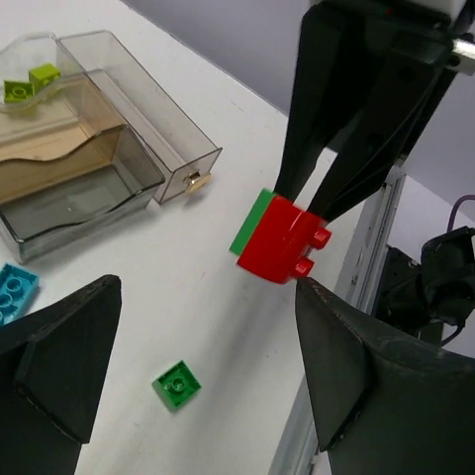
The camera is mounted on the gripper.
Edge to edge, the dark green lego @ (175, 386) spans 3.5cm.
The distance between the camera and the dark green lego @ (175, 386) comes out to 36.3cm.
